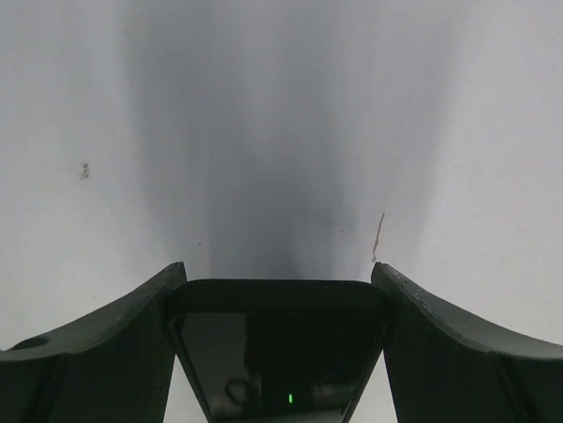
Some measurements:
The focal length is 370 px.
Compute the norm of the vector from the spot at pixel 96,145 to the spot at pixel 66,194. Answer in millimeters. Format: JSON
Answer:
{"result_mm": 32}
What's the distance between the spot at pixel 326,348 and the spot at pixel 415,129 in millimeters? Format: JSON
Answer:
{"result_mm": 91}
which one is more distant the spot at pixel 143,336 or the spot at pixel 102,269
Format: JSON
Answer:
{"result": "spot at pixel 102,269"}
Which has the larger depth value, the spot at pixel 66,194 or the spot at pixel 415,129? Format: JSON
Answer:
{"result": "spot at pixel 66,194"}
From where the camera is, is the spot at pixel 104,308 the more distant one compared to the spot at pixel 326,348? Format: JSON
Answer:
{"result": false}
Please report the distance between the lens and the spot at pixel 96,145. Answer in millimeters. Format: JSON
Answer:
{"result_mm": 164}
How far is the spot at pixel 102,269 away from the spot at pixel 104,308 in millimeters? Format: JSON
Answer:
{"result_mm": 103}
